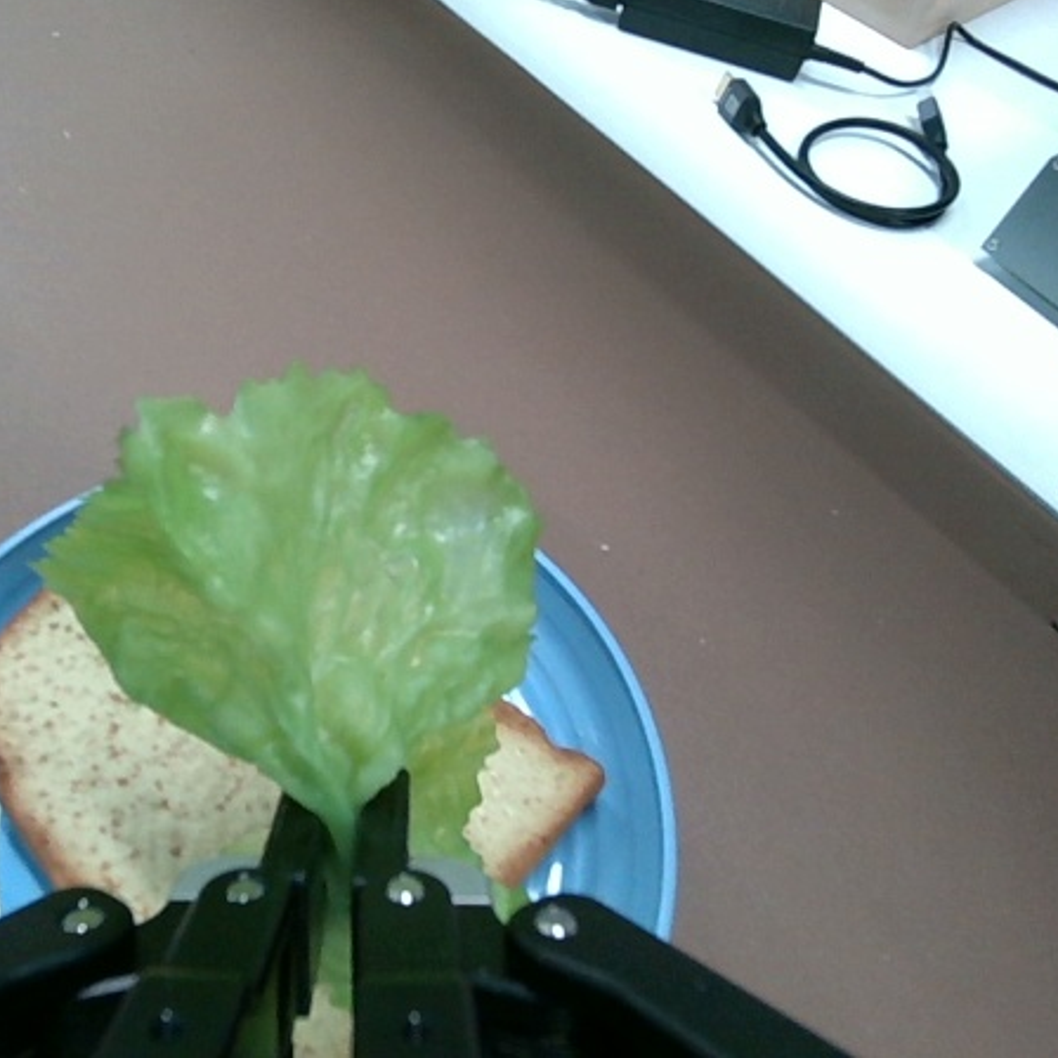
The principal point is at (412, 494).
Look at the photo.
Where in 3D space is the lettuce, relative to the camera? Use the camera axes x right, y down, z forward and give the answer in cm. [-1.8, 1.2, 14.5]
